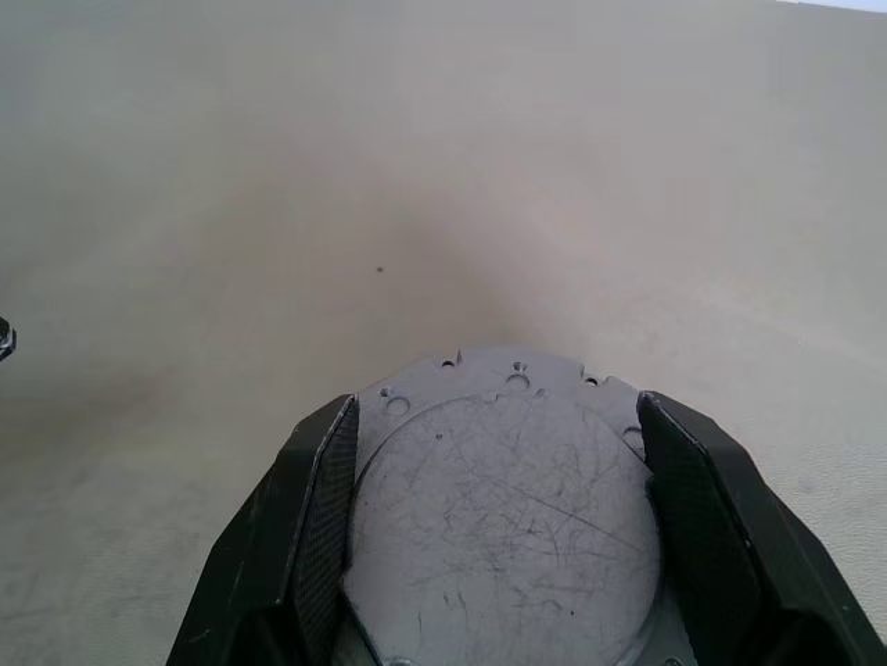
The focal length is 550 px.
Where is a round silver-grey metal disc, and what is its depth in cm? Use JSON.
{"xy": [506, 541], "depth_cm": 8.4}
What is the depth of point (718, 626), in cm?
7.0
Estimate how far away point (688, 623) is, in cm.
7.8
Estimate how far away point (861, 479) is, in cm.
12.8
